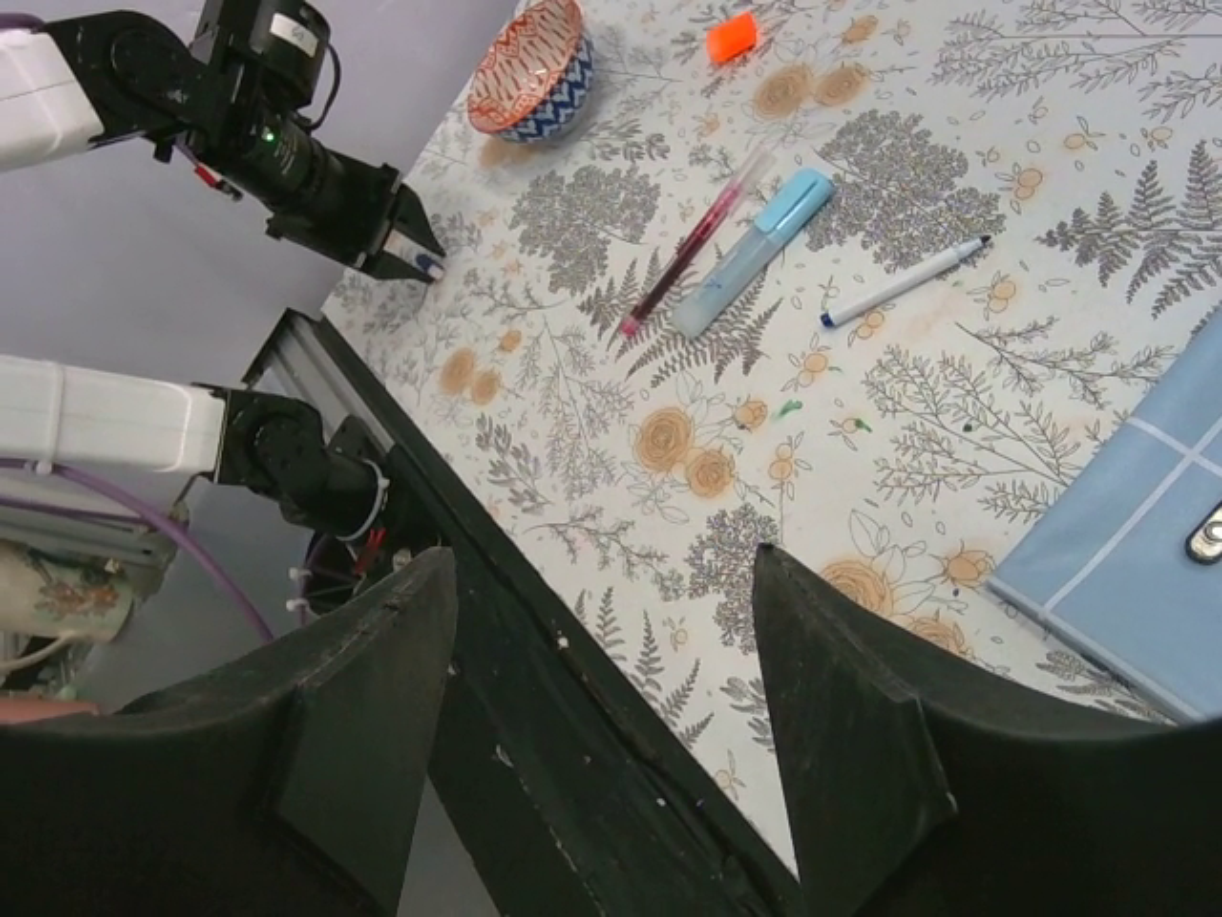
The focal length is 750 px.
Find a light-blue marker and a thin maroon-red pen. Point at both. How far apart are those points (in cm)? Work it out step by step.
Light-blue marker: pixel (799, 199), depth ~ 42.0 cm
Thin maroon-red pen: pixel (745, 180), depth ~ 46.2 cm
Difference across the image ~ 3.5 cm
Depth difference = 46.2 - 42.0 = 4.2 cm
Straight-line distance = sqrt(difference across the image**2 + depth difference**2) = sqrt(3.5**2 + 4.2**2) = 5.5 cm
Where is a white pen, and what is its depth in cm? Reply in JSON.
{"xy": [951, 256], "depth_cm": 36.4}
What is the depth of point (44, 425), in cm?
41.3
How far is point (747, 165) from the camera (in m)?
0.464
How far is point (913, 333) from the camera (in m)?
0.371
